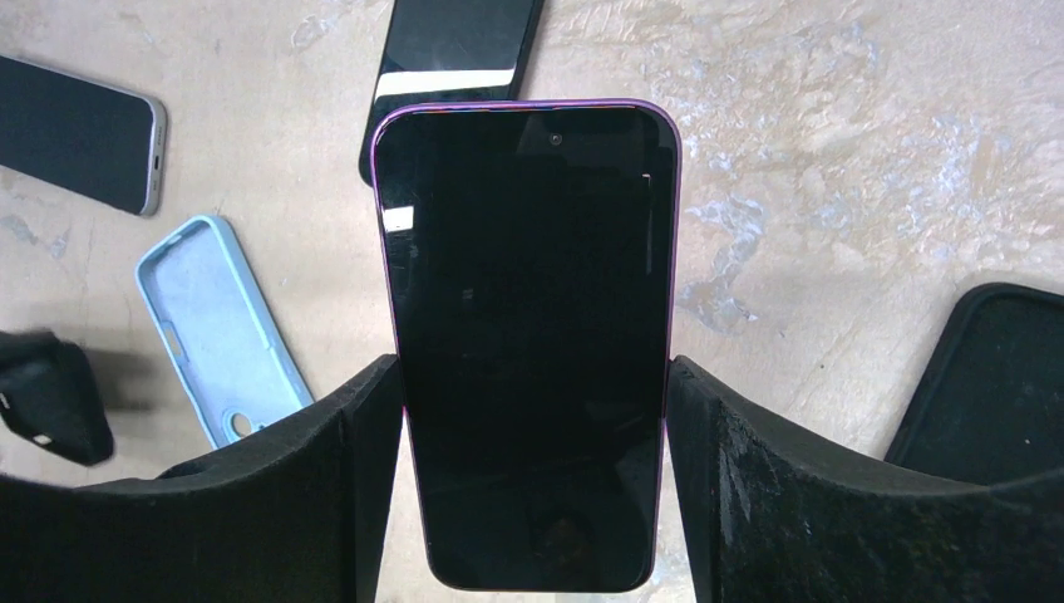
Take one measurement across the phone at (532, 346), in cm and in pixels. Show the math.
Physical size ≈ 6.9 cm
Opposite edges: (398, 346), (668, 346)
Size in pixels = 668 - 398 = 270 px
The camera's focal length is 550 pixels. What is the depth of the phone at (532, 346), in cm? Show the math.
Distance = focal length · physical size / size in pixels = 550 · 6.9 / 270 = 14.1 cm
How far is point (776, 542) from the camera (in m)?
0.08
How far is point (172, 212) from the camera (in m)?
0.33
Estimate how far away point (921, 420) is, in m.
0.21
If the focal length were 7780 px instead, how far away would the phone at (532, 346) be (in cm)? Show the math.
Distance = focal length · physical size / size in pixels = 7780 · 6.9 / 270 = 198.8 cm
